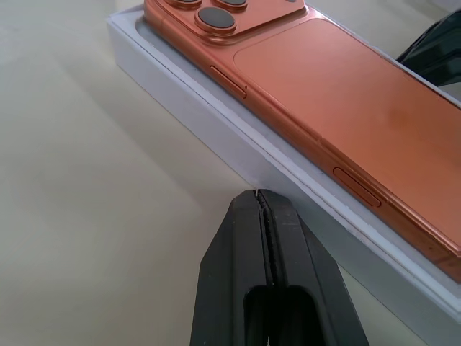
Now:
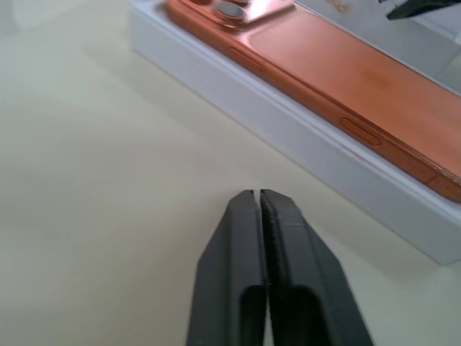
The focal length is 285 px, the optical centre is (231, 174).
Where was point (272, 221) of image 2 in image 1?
on the gripper
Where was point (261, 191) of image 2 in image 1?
on the gripper
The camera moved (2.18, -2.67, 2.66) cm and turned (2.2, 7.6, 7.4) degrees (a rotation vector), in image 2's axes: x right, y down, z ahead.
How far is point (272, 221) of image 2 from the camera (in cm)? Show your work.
Match in image 1: it moves with the camera, so can't triangulate
Estimated depth ≈ 8.6 cm
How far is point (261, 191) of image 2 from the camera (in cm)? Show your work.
Match in image 1: it moves with the camera, so can't triangulate
Estimated depth ≈ 11.8 cm
